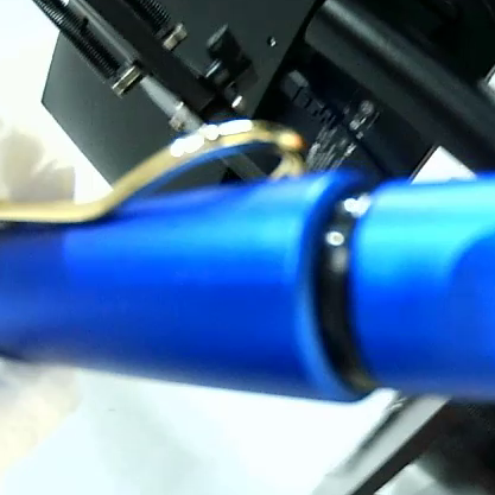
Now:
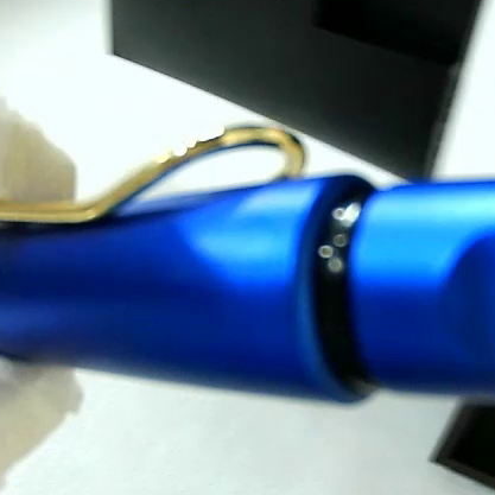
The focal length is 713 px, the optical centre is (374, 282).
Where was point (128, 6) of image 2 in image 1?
[71, 77]
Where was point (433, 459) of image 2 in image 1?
out of view
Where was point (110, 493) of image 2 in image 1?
out of view
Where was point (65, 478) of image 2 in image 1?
out of view
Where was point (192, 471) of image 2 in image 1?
out of view
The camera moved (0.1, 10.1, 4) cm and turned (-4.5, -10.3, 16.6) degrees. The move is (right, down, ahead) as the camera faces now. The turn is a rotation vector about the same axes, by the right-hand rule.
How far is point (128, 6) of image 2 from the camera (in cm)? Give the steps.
Match in image 1: (71, 77)
Lens distortion: too large to triangulate
Depth by eye ≈ 62.2 cm
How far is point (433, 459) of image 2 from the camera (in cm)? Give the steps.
Match in image 1: out of view, so can't triangulate
Depth by eye ≈ 43.7 cm
